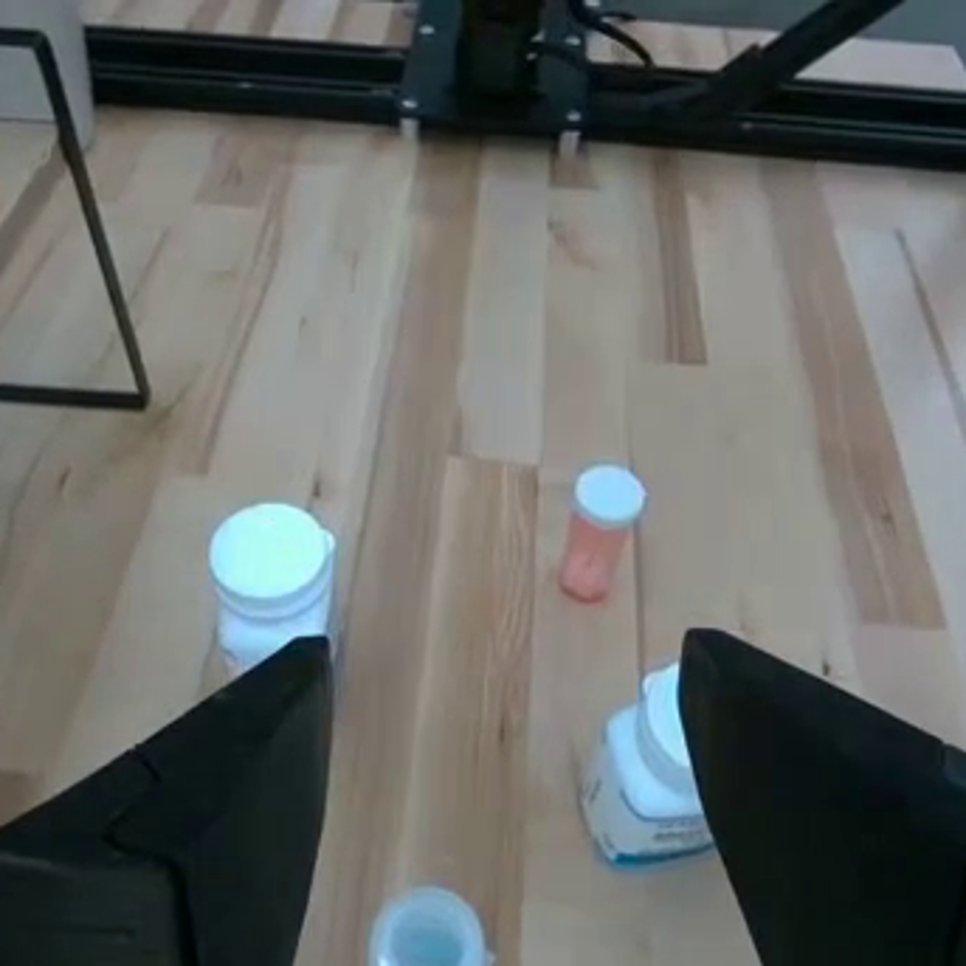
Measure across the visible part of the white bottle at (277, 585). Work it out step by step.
Real size ≈ 3.8 cm
Edges: (216, 592), (333, 579)
Size in the image = sqrt((333 - 216)^2 + (592 - 579)^2) = 118 px
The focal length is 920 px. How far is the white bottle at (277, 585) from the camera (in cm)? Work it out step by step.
Distance from the camera = focal length * real size / size in the image = 920 * 3.8 / 118 = 29.6 cm
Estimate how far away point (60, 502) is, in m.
0.415
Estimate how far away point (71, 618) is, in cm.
37.8
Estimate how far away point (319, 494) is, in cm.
42.3
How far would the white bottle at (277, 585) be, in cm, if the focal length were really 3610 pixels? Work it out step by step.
Distance from the camera = focal length * real size / size in the image = 3610 * 3.8 / 118 = 116.3 cm
